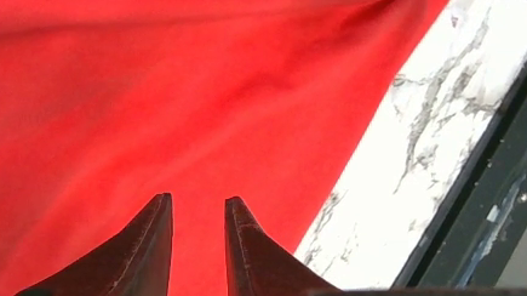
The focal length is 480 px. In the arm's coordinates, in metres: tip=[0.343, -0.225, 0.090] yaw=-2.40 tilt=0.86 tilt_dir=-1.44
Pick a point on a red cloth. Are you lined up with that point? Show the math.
Red cloth: pixel (75, 34)
Where the gripper would land if lowered straight down: (116, 164)
Offset right in the image ≈ -0.018 m
Offset up in the image ≈ 0.054 m
Image right, in the arm's axes = (cos(yaw), sin(yaw)) = (cos(-2.40), sin(-2.40)) = (-0.737, -0.675)
Image up, in the arm's axes = (-sin(yaw), cos(yaw)) = (0.675, -0.737)
Move = offset right × image right + offset up × image up = -0.018 × (-0.737, -0.675) + 0.054 × (0.675, -0.737) = (0.050, -0.028) m
Goal = tip + move = (0.343, -0.225) + (0.050, -0.028) = (0.393, -0.253) m
Length of the move = √(0.050² + (-0.028)²) = 0.057 m
Lined up (within 0.02 m)? 0.057 ≥ 0.02, so no
